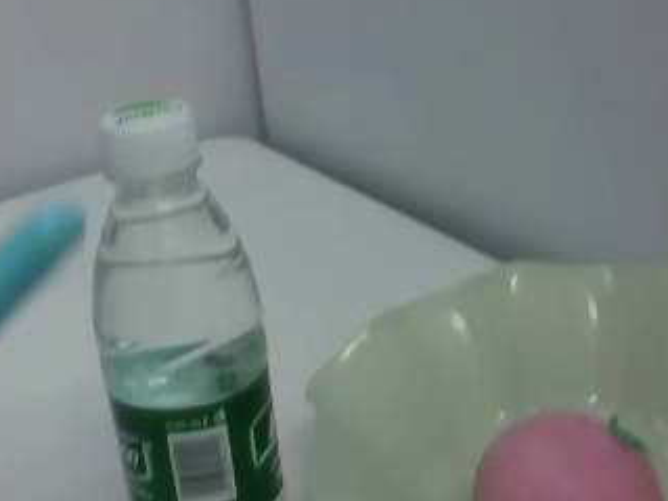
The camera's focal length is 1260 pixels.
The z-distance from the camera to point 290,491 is 524 mm.
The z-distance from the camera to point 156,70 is 907 mm.
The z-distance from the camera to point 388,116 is 793 mm.
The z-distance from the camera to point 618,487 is 425 mm.
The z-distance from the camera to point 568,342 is 549 mm.
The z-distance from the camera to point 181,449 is 440 mm.
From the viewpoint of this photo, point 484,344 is 545 mm away.
